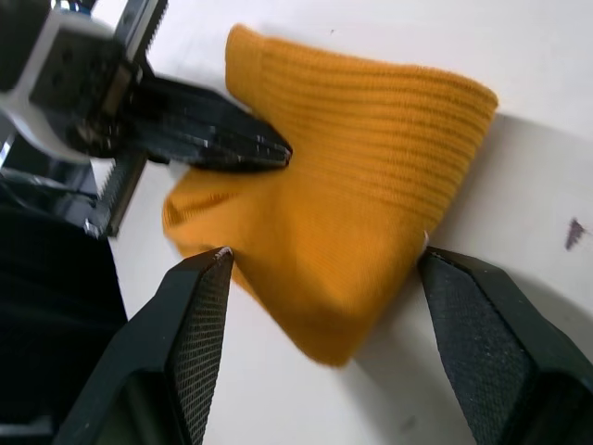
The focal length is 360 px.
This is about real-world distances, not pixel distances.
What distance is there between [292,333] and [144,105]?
0.367ft

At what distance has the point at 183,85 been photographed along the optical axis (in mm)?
148

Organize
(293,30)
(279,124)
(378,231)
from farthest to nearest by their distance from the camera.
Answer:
(293,30) > (279,124) > (378,231)

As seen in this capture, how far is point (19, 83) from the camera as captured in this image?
0.130m

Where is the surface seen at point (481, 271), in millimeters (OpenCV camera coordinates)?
(41, 11, 79)

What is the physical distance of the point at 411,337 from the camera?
0.096 metres

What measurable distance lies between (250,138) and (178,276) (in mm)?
73

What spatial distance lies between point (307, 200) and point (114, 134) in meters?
0.095

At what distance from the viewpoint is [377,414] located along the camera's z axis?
0.099 m

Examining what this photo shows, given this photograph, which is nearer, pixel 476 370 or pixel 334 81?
pixel 476 370

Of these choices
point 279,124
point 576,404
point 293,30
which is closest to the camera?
point 576,404

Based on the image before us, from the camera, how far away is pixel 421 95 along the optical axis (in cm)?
8.7

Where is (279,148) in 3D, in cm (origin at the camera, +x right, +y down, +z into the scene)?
(-0.6, -2.7, 13.4)

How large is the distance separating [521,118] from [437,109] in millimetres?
29

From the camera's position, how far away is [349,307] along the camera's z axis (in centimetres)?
9.3

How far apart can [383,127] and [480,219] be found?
3.5 cm

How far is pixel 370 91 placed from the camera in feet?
0.321

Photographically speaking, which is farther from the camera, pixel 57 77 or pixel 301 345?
pixel 57 77

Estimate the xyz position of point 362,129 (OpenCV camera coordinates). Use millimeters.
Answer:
(18, -26, 101)

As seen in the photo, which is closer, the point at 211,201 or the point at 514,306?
the point at 514,306

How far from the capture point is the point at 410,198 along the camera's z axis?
0.293ft

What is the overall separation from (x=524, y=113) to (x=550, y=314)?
53 mm

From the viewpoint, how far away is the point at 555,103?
9.3 centimetres
